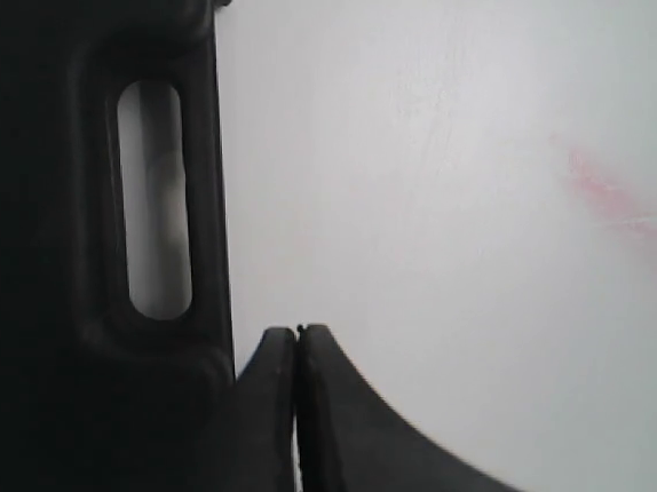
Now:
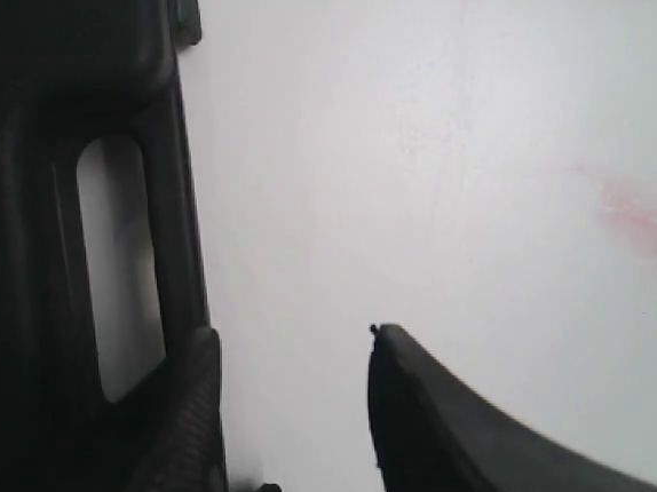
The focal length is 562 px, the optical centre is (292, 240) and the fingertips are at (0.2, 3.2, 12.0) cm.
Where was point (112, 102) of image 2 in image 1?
[162, 44]
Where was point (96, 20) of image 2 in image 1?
out of view
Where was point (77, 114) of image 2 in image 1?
[131, 52]
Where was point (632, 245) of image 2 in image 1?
[591, 211]
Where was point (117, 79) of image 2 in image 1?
[168, 25]
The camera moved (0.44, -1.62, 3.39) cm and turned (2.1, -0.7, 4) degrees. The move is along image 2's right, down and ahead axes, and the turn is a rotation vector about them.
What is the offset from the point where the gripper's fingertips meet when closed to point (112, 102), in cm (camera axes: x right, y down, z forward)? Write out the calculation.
In image 1: (162, 44)
Lens distortion: small
Without the rotation = (162, 44) rotated by (-2.1, 0.7, -4) degrees = (158, 76)
Parallax in x = 158 - 112 = 46 px
Pixels from centre = 158 - 292 = -134 px
Depth = (focal length * move right - pixels from centre * move ahead) / parallax = (562 * 0.44 - (-134) * 3.39) / 46 = (247.28 - (-454.26)) / 46 = 701.54 / 46 = 15.3 cm
Right of the camera = (x - centre x) * depth / focal length = (112 - 292) * 15.3 / 562 = -4.9 cm
Down from the camera = (y - centre y) * depth / focal length = (102 - 240) * 15.3 / 562 = -3.8 cm
From the fingertips = (right, down, depth) - fingertips = (-4.9, -3.8, 15.3) - (0.2, 3.2, 12.0) = (-5.1, -7.0, 3.3) cm
If I closed now, would that point be between the fingertips? no
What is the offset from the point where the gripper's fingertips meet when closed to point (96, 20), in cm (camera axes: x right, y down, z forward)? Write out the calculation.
In image 1: out of view, so can't triangulate
Depth ~ 14.6 cm
Right of the camera = (x - centre x) * depth / focal length = (96 - 292) * 14.6 / 562 = -5.1 cm
Down from the camera = (y - centre y) * depth / focal length = (20 - 240) * 14.6 / 562 = -5.7 cm
From the fingertips = (right, down, depth) - fingertips = (-5.1, -5.7, 14.6) - (0.2, 3.2, 12.0) = (-5.3, -8.9, 2.6) cm
If I closed now, would that point be between the fingertips? no
